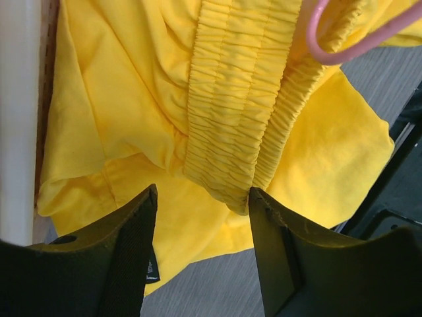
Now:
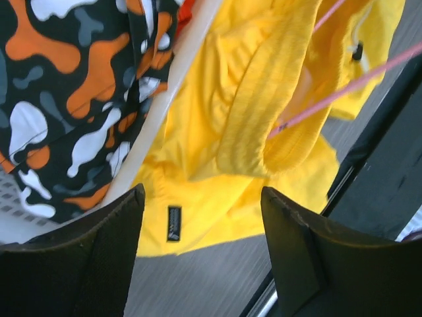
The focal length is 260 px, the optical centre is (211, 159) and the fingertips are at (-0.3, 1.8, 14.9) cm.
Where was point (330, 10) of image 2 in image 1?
out of view
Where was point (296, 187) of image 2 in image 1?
[319, 184]
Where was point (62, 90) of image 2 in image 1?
out of view
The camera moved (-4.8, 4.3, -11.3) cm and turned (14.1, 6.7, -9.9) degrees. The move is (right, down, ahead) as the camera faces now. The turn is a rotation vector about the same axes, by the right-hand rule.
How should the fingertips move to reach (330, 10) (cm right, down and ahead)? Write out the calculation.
In image 1: out of view, so can't triangulate
Depth: about 24.2 cm
Right of the camera: about 11.2 cm
Down from the camera: about -14.1 cm
From the fingertips = (right, down, depth) - fingertips = (11.2, -14.1, 24.2) - (-0.3, 1.8, 14.9) = (11.5, -15.9, 9.3) cm
Between the fingers? no
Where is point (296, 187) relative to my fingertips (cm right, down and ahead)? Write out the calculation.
In image 1: (319, 184)
Lens distortion: small
Corrected for the turn = (319, 184) rotated by (-14.1, -6.7, 9.9) degrees = (279, 265)
Disparity in y = 265 - 187 = 78 px
Pixels from centre = 265 - 159 = 106 px
Depth = (focal length * move down - pixels from centre * move ahead) / disparity = (260 * 4.3 - 106 * (-11.3)) / 78 = (1118 - (-1197.8)) / 78 = 2315.8 / 78 = 29.7 cm
Right of the camera = (x - centre x) * depth / focal length = (296 - 211) * 29.7 / 260 = 9.7 cm
Down from the camera = (y - centre y) * depth / focal length = (187 - 159) * 29.7 / 260 = 3.2 cm
From the fingertips = (right, down, depth) - fingertips = (9.7, 3.2, 29.7) - (-0.3, 1.8, 14.9) = (10.0, 1.4, 14.8) cm
Between the fingers? no
